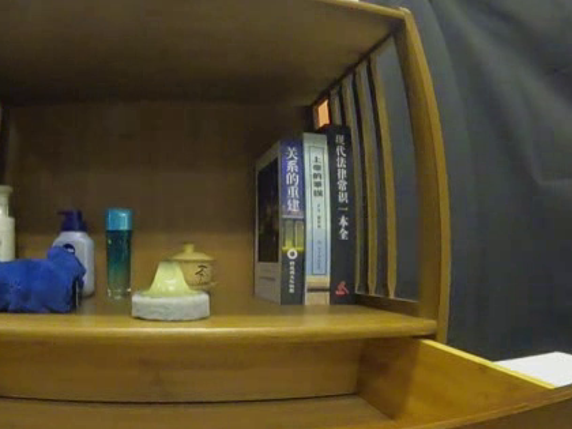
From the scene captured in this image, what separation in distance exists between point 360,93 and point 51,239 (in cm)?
55.3

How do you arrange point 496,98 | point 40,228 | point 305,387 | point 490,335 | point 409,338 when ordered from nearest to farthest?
point 409,338, point 305,387, point 40,228, point 490,335, point 496,98

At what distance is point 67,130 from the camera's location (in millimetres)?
702

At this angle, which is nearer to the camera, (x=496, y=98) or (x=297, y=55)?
(x=297, y=55)

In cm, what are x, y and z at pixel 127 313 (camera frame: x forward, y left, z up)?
(42.6, 16.2, -11.6)

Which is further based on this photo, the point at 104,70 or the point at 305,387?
the point at 104,70

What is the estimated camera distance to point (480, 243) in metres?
1.32

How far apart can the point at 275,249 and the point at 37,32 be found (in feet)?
1.50

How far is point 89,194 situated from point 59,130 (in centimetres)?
14.9

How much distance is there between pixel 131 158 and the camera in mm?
721

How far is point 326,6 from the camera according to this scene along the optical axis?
0.48 metres

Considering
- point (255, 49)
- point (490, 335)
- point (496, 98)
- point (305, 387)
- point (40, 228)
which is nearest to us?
point (305, 387)

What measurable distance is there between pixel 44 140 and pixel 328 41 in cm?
50.4

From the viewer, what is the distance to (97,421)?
0.35m

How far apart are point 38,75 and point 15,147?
0.18 meters

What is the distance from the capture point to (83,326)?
0.34 metres

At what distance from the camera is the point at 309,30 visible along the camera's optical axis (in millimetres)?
535

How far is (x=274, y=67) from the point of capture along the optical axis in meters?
0.64

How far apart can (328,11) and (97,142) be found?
1.506ft

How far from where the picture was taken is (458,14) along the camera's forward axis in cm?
149.9

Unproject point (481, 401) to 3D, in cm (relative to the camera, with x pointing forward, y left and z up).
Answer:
(30.3, -16.6, -15.5)

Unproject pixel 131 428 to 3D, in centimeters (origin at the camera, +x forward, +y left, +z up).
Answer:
(34.7, 13.5, -22.5)

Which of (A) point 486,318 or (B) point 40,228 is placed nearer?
(B) point 40,228
